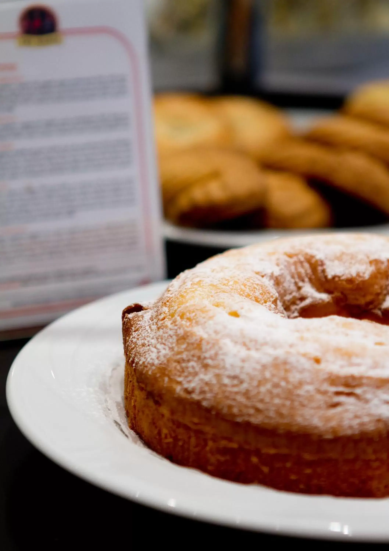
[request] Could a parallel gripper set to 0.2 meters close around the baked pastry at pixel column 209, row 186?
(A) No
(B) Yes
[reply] B
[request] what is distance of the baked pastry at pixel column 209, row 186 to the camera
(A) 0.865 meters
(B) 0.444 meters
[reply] A
